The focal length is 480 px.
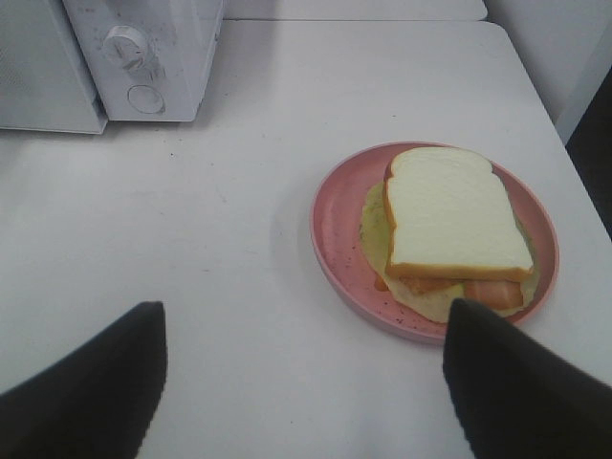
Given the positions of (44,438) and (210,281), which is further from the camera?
(210,281)

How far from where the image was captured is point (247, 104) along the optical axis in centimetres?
56.8

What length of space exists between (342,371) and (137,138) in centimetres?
33.9

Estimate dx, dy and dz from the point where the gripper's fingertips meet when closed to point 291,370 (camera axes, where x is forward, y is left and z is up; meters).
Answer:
(0.237, 0.011, -0.088)

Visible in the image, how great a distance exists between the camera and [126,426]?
0.095m

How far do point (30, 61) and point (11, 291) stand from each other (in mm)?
222

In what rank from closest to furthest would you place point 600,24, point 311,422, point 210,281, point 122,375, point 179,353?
1. point 122,375
2. point 311,422
3. point 179,353
4. point 210,281
5. point 600,24

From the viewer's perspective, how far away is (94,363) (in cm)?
8.5

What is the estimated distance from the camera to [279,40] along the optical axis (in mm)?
660

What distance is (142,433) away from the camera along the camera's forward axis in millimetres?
105

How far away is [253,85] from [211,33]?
0.262 ft

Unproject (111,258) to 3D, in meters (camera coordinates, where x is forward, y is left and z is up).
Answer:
(0.424, 0.172, -0.042)

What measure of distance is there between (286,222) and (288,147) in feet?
0.344

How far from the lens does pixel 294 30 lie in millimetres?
677

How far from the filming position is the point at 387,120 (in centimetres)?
55.0

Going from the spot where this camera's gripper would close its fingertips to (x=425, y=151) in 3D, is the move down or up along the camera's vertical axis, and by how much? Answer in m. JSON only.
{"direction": "up", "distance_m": 0.086}

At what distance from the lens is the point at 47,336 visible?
1.236 ft

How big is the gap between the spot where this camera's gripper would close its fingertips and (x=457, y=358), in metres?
0.036

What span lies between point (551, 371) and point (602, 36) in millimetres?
533

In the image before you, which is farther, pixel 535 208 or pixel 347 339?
pixel 535 208

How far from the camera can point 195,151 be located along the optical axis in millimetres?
515

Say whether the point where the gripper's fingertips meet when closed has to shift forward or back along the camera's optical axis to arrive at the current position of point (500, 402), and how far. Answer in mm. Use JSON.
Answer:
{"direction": "back", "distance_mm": 27}

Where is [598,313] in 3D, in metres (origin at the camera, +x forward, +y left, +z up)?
(0.392, -0.238, -0.083)

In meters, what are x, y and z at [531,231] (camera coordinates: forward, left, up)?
(0.427, -0.200, -0.019)

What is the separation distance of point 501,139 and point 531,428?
19.59 inches

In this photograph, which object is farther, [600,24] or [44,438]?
[600,24]

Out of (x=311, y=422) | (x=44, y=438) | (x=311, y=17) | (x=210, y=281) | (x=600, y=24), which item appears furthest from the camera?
(x=311, y=17)
